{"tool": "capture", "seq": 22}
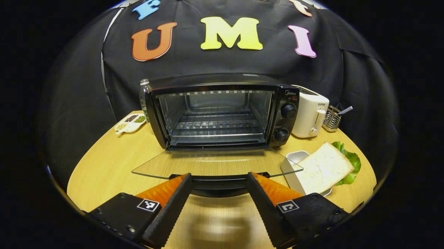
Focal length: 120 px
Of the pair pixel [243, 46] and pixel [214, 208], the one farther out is pixel [243, 46].
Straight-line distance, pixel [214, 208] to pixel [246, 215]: 2.4 inches.
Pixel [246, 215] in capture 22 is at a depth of 6.1 inches.
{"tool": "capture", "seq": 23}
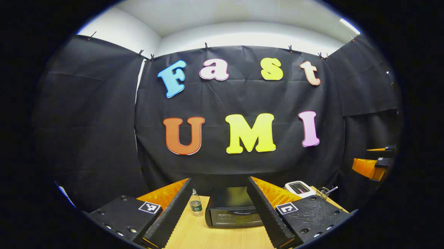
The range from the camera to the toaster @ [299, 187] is 17.2 inches.
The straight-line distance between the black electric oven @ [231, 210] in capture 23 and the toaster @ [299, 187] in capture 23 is 14.9 inches.
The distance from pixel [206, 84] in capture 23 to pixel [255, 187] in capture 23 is 32.0 inches.
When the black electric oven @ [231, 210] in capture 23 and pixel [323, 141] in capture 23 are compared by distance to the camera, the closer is the black electric oven @ [231, 210] in capture 23.
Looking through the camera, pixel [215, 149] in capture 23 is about 29.5 inches away.
